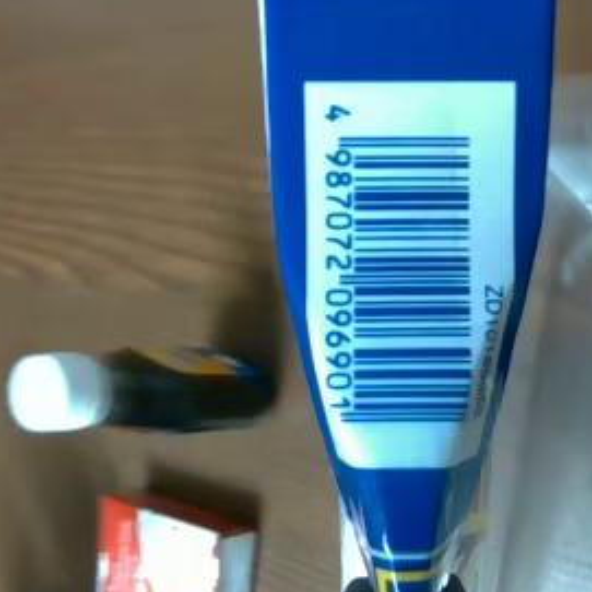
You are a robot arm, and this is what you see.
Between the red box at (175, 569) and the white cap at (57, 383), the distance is five inches.
